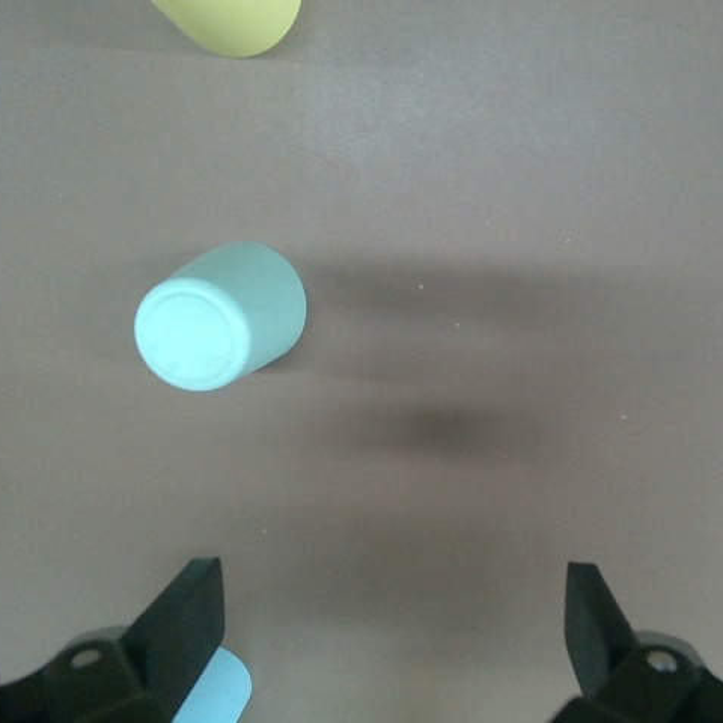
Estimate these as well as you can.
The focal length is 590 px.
Reading the picture as a north-up map, is the light blue cup at column 226, row 315 further south than the yellow cup at column 235, row 29? Answer in JSON.
=> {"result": "yes"}
Between the yellow cup at column 235, row 29 and the image centre, which has the larger pixel x-coordinate, the object or the centre? Answer in JSON.
=> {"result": "the centre"}
